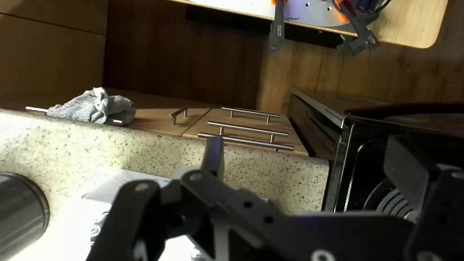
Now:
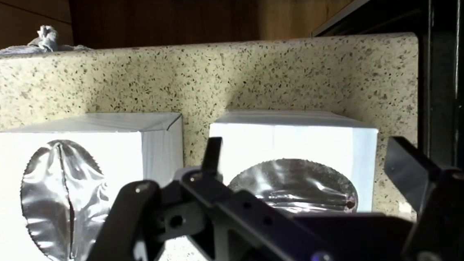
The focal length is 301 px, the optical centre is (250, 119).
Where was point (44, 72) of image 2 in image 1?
[102, 140]
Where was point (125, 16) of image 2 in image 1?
[151, 34]
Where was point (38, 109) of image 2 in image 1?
[93, 160]
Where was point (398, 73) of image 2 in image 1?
[313, 185]
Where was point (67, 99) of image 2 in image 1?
[112, 158]
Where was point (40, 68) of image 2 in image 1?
[100, 136]
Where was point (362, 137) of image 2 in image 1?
hidden
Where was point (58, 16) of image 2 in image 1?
[96, 29]
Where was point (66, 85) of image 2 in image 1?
[113, 150]
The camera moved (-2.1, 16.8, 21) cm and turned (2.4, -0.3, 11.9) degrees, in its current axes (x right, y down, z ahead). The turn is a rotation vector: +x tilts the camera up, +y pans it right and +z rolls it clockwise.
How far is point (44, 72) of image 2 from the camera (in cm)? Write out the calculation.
In image 1: (102, 140)
Lens distortion: small
Without the rotation = (102, 140) rotated by (-2.4, 0.3, -11.9) degrees = (112, 183)
Shift in y = 183 - 72 = 111 px
Pixels from centre = 183 - 119 = 64 px
Depth = (focal length * move down - pixels from centre * move ahead) / shift = (301 * 16.8 - 64 * 21) / 111 = (5056.8 - 1344) / 111 = 3712.8 / 111 = 33.4 cm
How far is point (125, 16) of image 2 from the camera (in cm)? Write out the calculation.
In image 1: (151, 34)
Lens distortion: small
Without the rotation = (151, 34) rotated by (-2.4, 0.3, -11.9) degrees = (140, 69)
Shift in y = 69 - 16 = 53 px
Pixels from centre = 69 - 119 = -50 px
Depth = (focal length * move down - pixels from centre * move ahead) / shift = (301 * 16.8 - (-50) * 21) / 53 = (5056.8 - (-1050)) / 53 = 6106.8 / 53 = 115.2 cm
